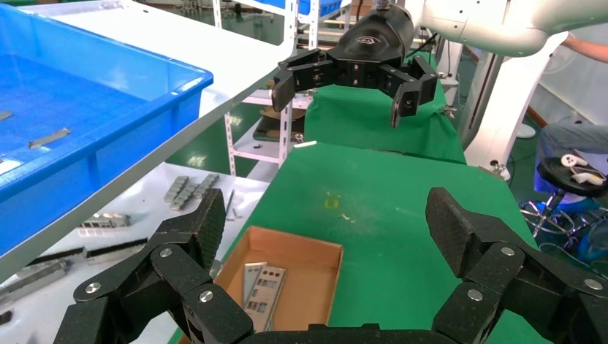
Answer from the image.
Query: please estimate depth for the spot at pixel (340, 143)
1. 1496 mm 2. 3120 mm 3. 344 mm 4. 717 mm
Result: 1.
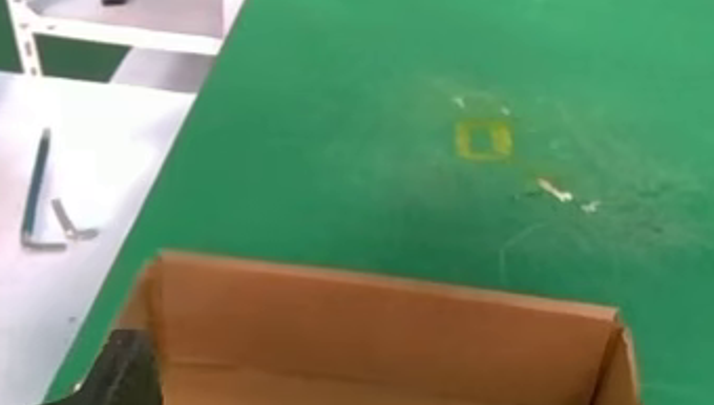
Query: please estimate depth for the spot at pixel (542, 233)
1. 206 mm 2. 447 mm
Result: 2.
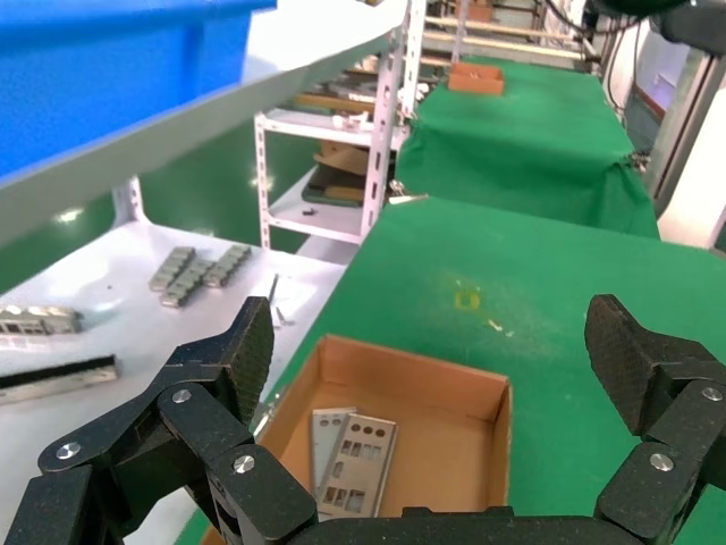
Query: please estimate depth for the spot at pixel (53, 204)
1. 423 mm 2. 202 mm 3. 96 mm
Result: 2.
